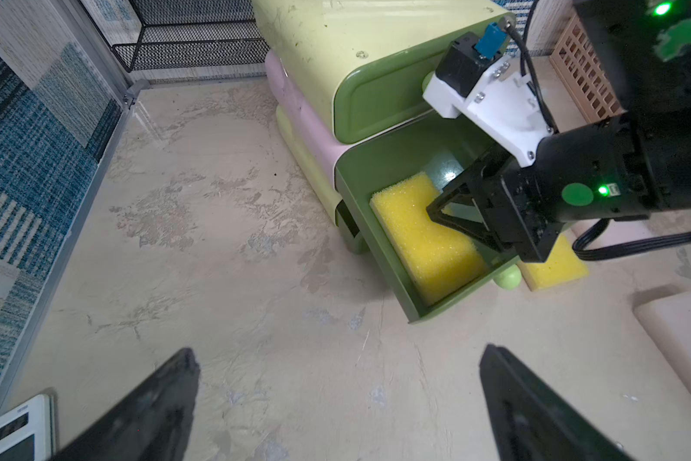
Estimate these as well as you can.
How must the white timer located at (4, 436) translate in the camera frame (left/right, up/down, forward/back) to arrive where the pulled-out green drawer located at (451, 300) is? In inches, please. right: 15.7 inches, up: 5.2 inches, back: 1.4 inches
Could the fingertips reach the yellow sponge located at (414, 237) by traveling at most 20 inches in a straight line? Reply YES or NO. YES
